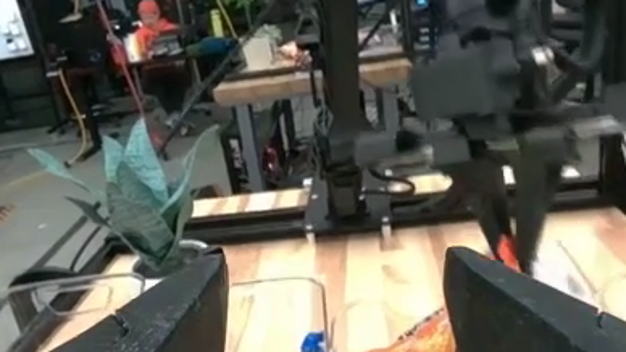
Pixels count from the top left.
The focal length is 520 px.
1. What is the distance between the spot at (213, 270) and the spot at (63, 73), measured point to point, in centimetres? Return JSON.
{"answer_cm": 486.7}
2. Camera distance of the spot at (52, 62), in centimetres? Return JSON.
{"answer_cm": 438.3}
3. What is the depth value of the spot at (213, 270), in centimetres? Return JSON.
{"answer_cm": 9.1}
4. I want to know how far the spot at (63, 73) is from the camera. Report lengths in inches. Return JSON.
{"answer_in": 172.3}
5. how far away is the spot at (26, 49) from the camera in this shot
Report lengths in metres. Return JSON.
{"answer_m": 4.623}
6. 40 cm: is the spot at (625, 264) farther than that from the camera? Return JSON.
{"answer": true}
